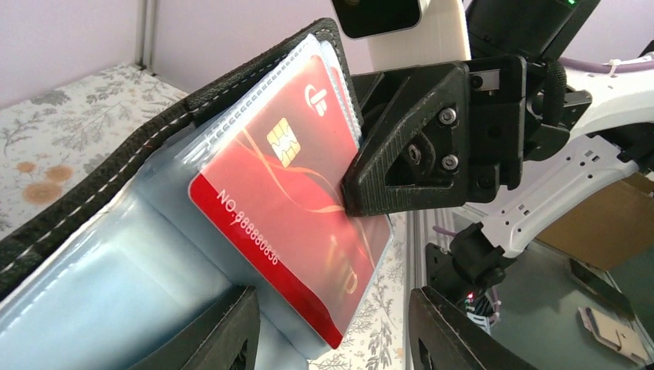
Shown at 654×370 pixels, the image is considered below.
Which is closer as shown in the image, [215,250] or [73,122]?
[215,250]

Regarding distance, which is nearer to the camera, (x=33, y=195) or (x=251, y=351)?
(x=251, y=351)

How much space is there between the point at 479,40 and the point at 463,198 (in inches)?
4.42

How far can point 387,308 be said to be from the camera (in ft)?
1.730

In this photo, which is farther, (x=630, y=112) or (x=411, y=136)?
(x=630, y=112)

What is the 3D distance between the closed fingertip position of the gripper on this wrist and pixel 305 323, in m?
0.013

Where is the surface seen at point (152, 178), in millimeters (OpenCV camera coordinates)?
(-35, -1, 66)

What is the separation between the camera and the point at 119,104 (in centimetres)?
62.1

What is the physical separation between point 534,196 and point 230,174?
500mm

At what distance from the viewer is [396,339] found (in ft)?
1.614

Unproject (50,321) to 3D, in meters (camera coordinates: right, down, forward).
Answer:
(-0.048, 0.024, 0.057)

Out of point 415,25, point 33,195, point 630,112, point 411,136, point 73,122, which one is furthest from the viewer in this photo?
point 73,122

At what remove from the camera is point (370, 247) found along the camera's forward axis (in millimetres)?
131

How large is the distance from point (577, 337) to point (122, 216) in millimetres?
844

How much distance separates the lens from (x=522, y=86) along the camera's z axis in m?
0.149

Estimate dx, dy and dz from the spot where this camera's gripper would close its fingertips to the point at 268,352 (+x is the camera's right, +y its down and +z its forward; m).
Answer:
(-0.020, 0.016, 0.004)

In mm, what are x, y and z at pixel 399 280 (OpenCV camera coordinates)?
(123, 167, 581)

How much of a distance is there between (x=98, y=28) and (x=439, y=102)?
73.2cm

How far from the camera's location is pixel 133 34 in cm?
72.2

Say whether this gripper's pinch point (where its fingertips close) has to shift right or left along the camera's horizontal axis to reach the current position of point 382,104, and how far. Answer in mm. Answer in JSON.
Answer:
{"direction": "right", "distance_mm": 22}

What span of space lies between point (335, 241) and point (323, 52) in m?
0.059

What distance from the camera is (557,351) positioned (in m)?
0.601

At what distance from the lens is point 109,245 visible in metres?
0.063

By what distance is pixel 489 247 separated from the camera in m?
0.502

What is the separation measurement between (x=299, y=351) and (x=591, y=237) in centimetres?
98.6

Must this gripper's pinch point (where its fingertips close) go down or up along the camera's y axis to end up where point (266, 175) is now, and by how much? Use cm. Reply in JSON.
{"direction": "up", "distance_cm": 3.7}

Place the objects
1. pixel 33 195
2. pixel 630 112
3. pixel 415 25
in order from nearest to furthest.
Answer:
pixel 415 25, pixel 630 112, pixel 33 195
